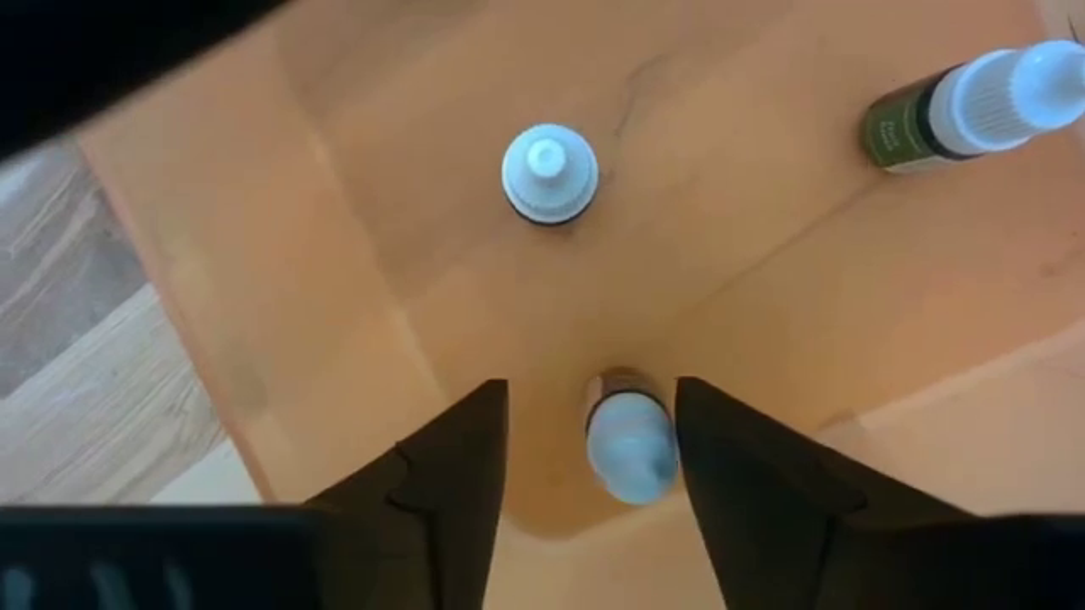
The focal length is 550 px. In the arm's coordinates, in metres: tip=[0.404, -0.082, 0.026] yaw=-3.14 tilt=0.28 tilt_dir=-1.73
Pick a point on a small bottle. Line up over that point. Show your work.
Small bottle: at (1004, 99)
Spot straight below the gripper: (593, 397)
Error right in the picture: about 0.074 m
Error up in the picture: about 0.058 m
Picture right, in the arm's axes = (cos(yaw), sin(yaw)) = (cos(-3.14), sin(-3.14)) = (-1.000, -0.002)
Picture up, in the arm's axes = (-sin(yaw), cos(yaw)) = (0.002, -1.000)
Move = error right * picture right + error up * picture up = 0.074 * (-1.000, -0.002) + 0.058 * (0.002, -1.000) = (-0.074, -0.058) m
Target = tip + move = (0.404, -0.082) + (-0.074, -0.058) = (0.330, -0.140) m
Distance to move = sqrt((-0.074)^2 + (-0.058)^2) = 0.094 m
Lined up to begin with (within 0.02 m)? 0.094 >= 0.02, so no
